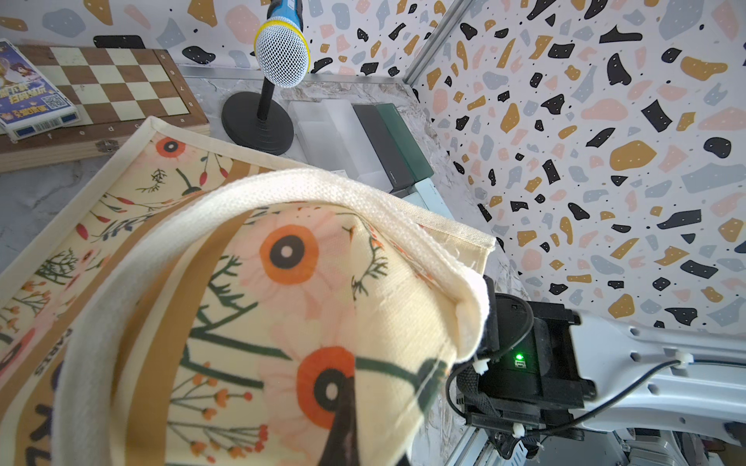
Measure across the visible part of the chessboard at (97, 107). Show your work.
Physical size ≈ 13.1 cm
Endpoints: (87, 47), (105, 153)
Apparent size = √((105 − 87)² + (153 − 47)²) = 108 px
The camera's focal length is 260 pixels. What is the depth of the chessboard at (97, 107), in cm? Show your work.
Depth = focal length × physical size / apparent size = 260 × 13.1 / 108 = 31.5 cm
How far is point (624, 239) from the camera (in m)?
0.590
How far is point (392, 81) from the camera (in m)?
0.743
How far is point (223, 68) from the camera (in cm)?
46.8
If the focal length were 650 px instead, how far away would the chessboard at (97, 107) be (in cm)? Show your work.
Depth = focal length × physical size / apparent size = 650 × 13.1 / 108 = 78.8 cm
